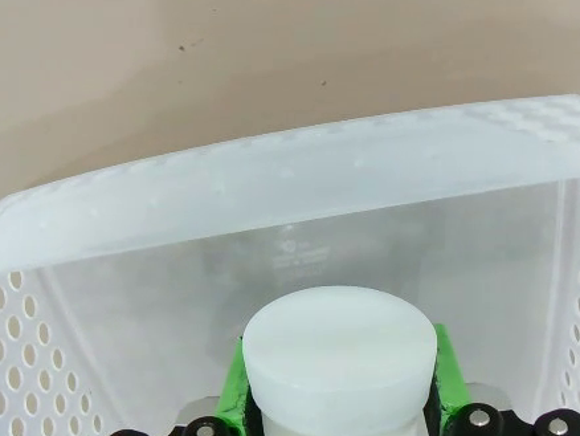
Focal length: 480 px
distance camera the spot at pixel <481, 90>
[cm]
13.2 cm
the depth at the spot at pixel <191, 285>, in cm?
16.0 cm
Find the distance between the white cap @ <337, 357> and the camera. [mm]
117 mm
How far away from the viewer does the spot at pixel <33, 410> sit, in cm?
13.9 cm
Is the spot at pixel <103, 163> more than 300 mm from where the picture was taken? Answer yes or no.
no
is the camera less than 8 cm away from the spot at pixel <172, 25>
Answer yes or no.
no
